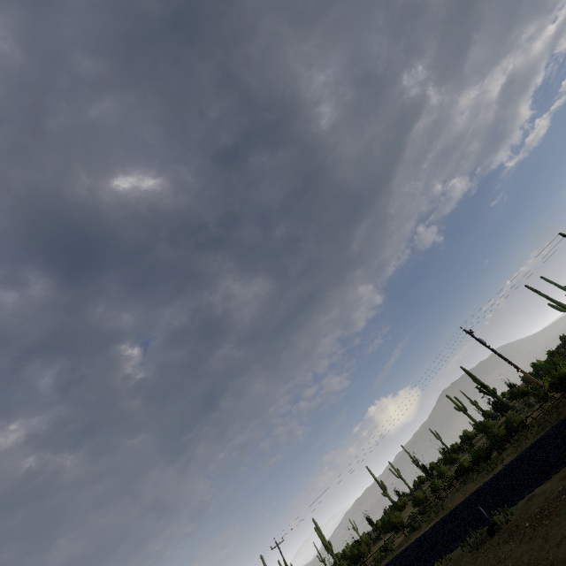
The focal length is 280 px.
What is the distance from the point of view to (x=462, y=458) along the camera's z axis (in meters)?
42.7

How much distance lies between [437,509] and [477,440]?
28.8 metres

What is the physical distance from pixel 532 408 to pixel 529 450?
53.5 feet

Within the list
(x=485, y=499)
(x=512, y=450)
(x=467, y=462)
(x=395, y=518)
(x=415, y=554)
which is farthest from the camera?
(x=395, y=518)

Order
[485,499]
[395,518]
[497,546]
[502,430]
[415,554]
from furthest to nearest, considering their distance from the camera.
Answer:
1. [395,518]
2. [502,430]
3. [415,554]
4. [485,499]
5. [497,546]

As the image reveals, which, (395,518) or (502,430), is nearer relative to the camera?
(502,430)

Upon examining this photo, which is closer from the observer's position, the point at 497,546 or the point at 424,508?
the point at 497,546

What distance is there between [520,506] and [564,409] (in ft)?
38.2

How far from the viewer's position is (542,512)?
34.8ft

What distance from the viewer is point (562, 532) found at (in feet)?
28.8

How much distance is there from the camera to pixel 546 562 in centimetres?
836

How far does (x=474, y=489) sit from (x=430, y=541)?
222 inches

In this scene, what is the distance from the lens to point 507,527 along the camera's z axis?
12.0m

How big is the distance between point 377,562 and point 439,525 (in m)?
13.0

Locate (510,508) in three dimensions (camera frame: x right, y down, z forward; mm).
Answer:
(10580, 10498, 13148)

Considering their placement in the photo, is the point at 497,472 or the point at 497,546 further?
the point at 497,472

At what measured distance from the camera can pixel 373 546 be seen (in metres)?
42.6

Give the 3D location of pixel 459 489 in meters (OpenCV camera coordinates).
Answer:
(16.10, 18.85, 25.83)

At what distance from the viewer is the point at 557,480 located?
11734mm

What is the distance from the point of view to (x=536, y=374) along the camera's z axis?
44.1 meters

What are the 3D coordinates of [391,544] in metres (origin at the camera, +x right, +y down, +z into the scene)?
(10.73, 25.89, 28.03)

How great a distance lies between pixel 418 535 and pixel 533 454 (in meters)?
13.9

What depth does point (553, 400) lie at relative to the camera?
70.6 feet
